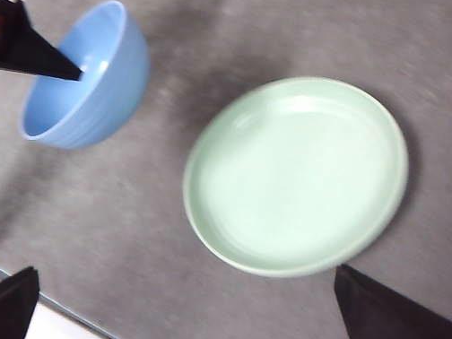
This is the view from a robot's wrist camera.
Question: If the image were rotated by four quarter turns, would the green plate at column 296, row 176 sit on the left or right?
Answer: right

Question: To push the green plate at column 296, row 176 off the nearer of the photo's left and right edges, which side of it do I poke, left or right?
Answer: left

